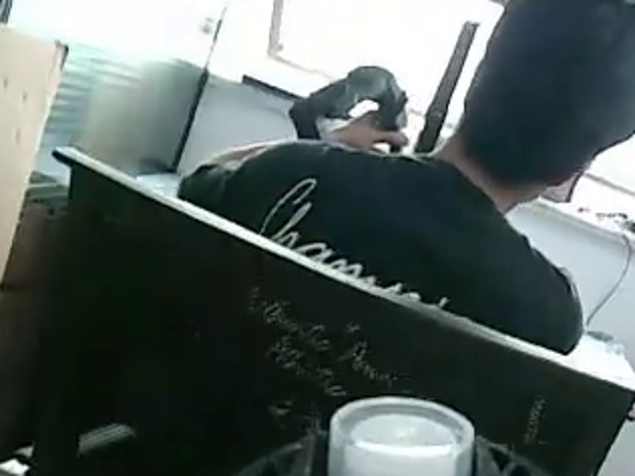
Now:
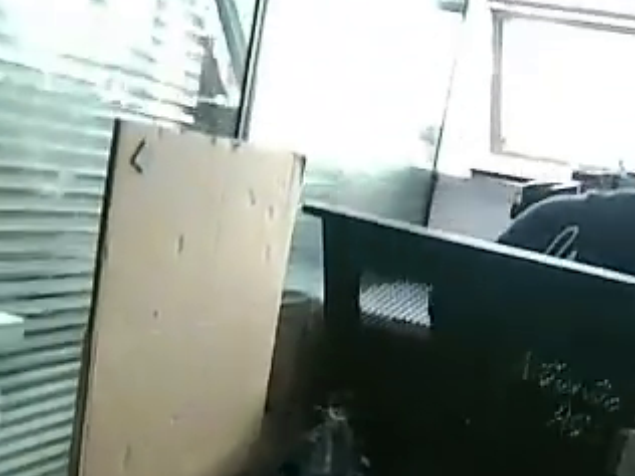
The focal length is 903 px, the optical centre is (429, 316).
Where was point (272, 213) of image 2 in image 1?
[25, 98]
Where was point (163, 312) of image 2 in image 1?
out of view
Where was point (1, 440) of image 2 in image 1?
out of view
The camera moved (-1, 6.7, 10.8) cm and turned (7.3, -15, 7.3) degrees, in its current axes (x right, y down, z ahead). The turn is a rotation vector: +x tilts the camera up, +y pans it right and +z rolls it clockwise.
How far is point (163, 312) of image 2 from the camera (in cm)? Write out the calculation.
Match in image 1: out of view, so can't triangulate
Depth: about 116.7 cm
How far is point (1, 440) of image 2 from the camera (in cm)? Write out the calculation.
Match in image 1: out of view, so can't triangulate
Depth: about 104.5 cm
